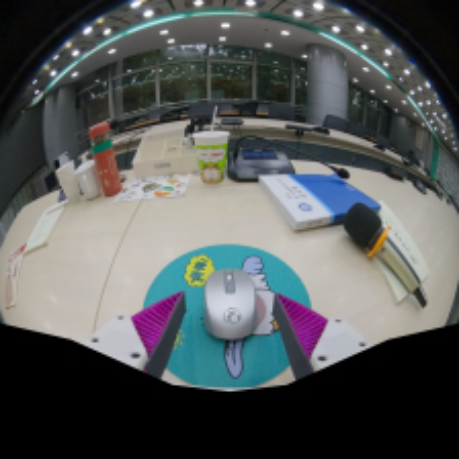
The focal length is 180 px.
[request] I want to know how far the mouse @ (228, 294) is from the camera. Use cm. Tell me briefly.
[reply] Looking through the camera, the mouse @ (228, 294) is about 19.1 cm away.
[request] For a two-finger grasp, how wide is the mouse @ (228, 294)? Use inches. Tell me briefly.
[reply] The real-world width of the mouse @ (228, 294) is close to 2.1 in.
